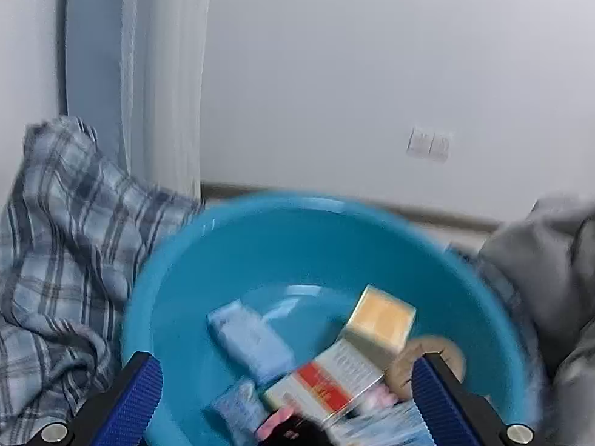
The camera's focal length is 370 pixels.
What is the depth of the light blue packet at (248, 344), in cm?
36.3
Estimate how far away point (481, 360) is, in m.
0.315
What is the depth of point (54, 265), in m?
0.321
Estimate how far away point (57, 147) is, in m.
0.372
